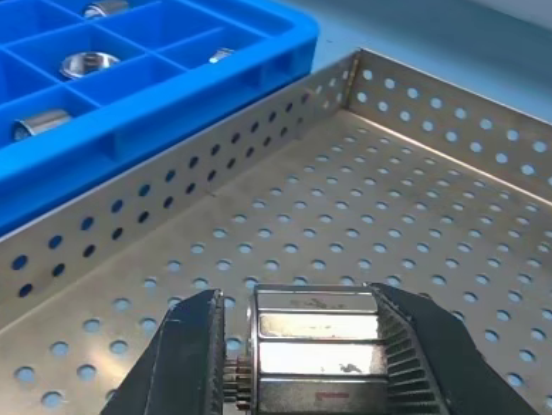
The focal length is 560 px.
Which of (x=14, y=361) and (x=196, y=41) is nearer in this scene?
(x=14, y=361)

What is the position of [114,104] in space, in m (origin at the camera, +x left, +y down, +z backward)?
(0.066, -0.042, -0.228)

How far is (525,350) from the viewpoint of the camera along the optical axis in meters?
0.242

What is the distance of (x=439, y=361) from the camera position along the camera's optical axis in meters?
0.071

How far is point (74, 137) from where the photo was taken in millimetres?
207

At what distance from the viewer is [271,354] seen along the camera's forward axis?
85 mm

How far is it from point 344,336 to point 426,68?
1.308 ft

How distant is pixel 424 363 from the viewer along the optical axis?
0.236 feet

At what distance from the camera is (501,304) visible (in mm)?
262

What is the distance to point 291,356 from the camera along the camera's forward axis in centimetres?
8.4

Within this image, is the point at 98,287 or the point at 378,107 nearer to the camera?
the point at 98,287

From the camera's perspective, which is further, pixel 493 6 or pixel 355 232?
pixel 493 6

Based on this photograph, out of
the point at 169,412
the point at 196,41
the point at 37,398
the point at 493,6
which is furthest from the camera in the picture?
the point at 493,6

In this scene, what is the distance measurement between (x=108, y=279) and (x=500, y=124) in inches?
9.22

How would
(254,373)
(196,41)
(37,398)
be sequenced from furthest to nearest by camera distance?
(196,41), (37,398), (254,373)

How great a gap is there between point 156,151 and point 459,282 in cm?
15.3

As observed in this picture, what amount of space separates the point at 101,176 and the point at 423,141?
8.47 inches

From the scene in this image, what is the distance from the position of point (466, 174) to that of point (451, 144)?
0.068ft

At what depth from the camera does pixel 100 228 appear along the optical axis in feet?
0.751

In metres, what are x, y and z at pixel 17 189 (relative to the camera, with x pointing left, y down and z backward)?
(0.094, -0.007, -0.198)

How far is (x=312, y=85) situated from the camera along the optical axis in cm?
33.2

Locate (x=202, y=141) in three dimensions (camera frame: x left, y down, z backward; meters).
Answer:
(0.034, -0.030, -0.262)

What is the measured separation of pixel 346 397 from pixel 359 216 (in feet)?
0.722
